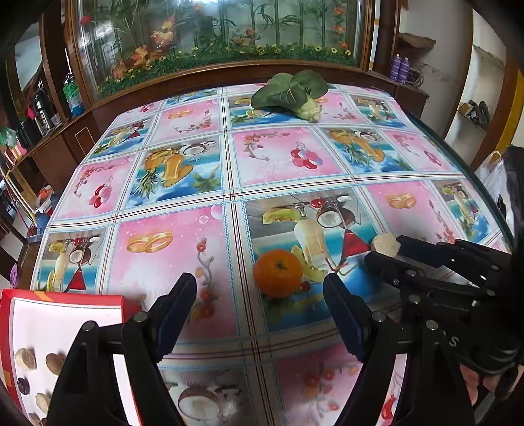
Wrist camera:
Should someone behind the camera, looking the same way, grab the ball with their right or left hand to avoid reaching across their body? Right.
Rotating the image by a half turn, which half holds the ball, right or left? Left.
